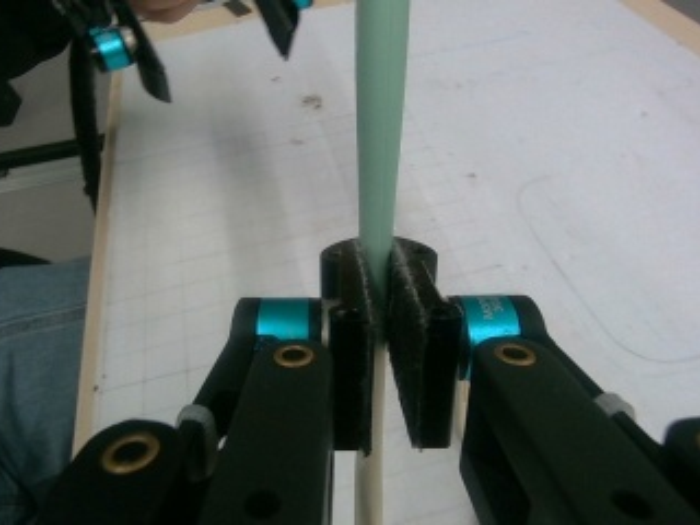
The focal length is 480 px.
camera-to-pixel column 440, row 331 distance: 0.077 metres
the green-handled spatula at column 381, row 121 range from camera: 0.083 metres
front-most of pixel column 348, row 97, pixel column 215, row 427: pixel column 215, row 427
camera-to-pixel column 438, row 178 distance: 0.341 metres
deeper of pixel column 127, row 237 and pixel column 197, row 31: pixel column 197, row 31
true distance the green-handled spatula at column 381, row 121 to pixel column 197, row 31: 0.504 metres
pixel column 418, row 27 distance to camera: 0.482 metres
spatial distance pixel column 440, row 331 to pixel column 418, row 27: 0.479 metres
